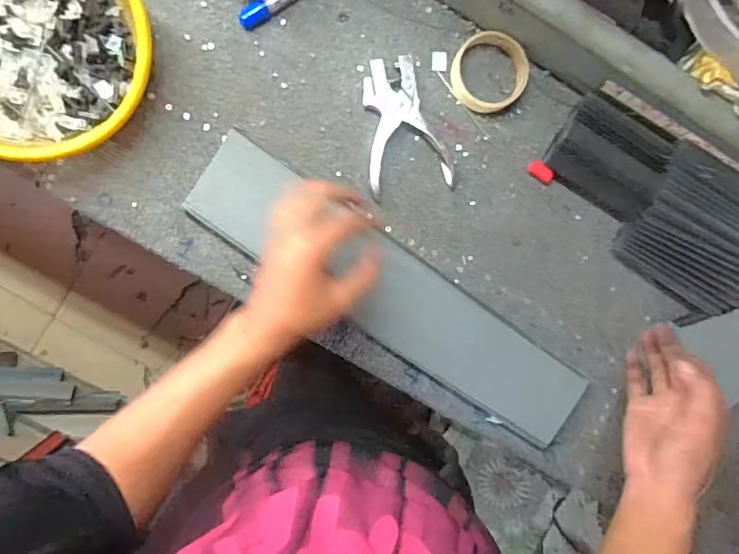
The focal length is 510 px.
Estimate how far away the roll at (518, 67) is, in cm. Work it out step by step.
Opposite edges: (489, 30), (489, 114)
True size across the line of sight ≈ 9.7 cm
Apparent size = 114 - 30 = 84 px
Distance = focal length * true size / apparent size = 510 * 9.7 / 84 = 58.9 cm
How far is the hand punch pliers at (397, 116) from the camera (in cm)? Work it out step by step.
Opposite edges: (371, 60), (452, 187)
True size across the line of sight ≈ 17.3 cm
Apparent size = sqrt((452 - 371)^2 + (187 - 60)^2) = 151 px
Distance = focal length * true size / apparent size = 510 * 17.3 / 151 = 58.4 cm
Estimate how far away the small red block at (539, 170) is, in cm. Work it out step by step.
Opposite edges: (529, 163), (552, 180)
True size across the line of sight ≈ 3.5 cm
Apparent size = sqrt((552 - 529)^2 + (180 - 163)^2) = 29 px
Distance = focal length * true size / apparent size = 510 * 3.5 / 29 = 61.6 cm
